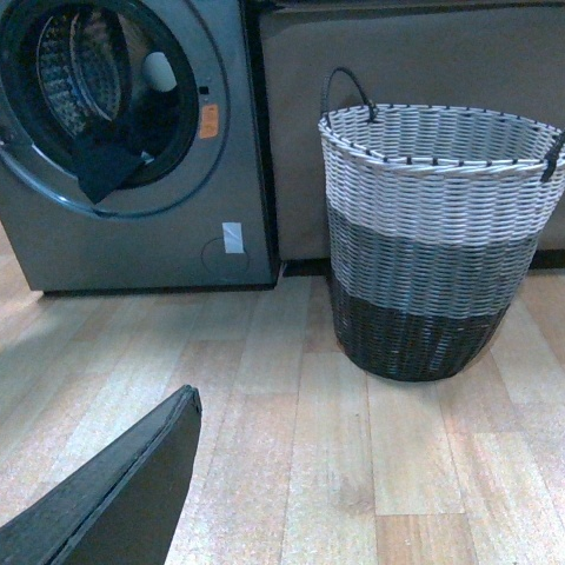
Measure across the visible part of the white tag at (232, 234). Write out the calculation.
Physical size ≈ 6.9 cm
Edges: (231, 223), (235, 253)
Size in pixels = √((235 - 231)² + (253 - 223)²) = 30 px
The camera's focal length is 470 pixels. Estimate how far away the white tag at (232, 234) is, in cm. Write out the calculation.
Distance from the camera = focal length · physical size / size in pixels = 470 · 6.9 / 30 = 108.1 cm
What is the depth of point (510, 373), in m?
0.87
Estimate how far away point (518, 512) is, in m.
0.62
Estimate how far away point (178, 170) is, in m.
0.94
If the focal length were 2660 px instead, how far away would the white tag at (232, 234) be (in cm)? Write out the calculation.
Distance from the camera = focal length · physical size / size in pixels = 2660 · 6.9 / 30 = 611.8 cm
